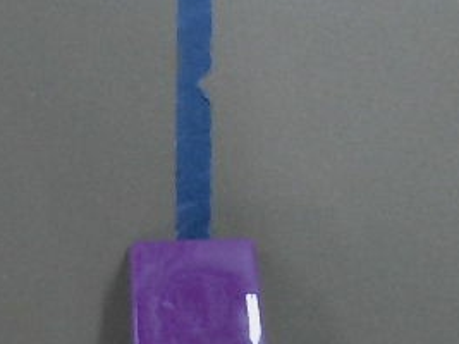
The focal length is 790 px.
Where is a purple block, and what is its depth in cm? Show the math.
Location: (198, 337)
Endpoints: (132, 318), (259, 313)
Span in pixels = sqrt((259 - 132)^2 + (318 - 313)^2) = 127 px
Physical span: about 3.0 cm
Distance = focal length * physical span / span in pixels = 790 * 3.0 / 127 = 18.7 cm
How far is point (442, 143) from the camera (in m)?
0.220
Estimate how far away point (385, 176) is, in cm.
21.9
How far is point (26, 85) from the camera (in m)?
0.219
